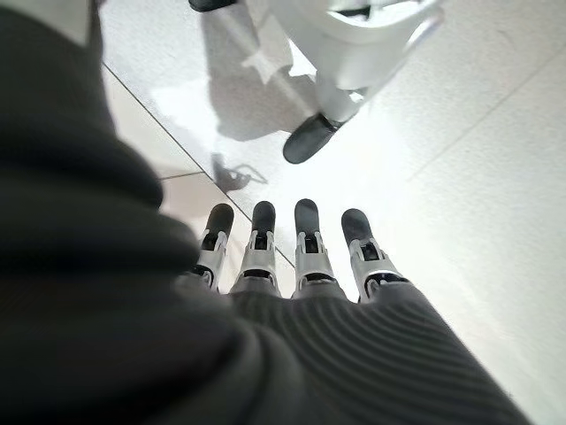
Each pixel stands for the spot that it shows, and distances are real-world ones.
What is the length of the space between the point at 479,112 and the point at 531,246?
0.949 feet

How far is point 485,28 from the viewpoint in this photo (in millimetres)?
480

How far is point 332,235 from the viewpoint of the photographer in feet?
1.718

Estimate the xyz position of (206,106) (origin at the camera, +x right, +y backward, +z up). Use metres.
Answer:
(-0.104, -0.495, 0.205)

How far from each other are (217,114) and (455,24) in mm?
475

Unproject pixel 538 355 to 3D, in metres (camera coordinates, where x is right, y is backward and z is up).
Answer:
(0.575, -0.525, -0.292)

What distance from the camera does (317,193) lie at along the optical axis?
20.33 inches

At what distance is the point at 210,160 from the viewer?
50.7 centimetres

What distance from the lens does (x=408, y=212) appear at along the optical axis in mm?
517

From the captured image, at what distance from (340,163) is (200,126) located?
0.922 feet

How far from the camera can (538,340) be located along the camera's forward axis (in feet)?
1.717

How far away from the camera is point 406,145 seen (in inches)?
20.17

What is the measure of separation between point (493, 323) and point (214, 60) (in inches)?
29.58

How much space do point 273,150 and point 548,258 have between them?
59.7 centimetres

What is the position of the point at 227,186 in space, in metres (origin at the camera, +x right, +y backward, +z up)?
(-0.066, -0.513, 0.057)

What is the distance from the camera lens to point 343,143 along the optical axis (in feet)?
1.680

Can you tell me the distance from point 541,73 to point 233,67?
0.593 meters

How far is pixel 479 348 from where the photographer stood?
52.9 cm
